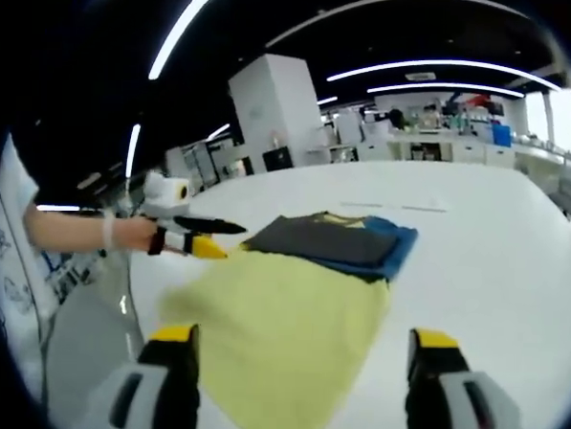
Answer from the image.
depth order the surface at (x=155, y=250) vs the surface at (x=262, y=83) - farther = surface at (x=262, y=83)
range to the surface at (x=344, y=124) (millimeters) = 2253
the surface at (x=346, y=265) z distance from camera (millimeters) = 294
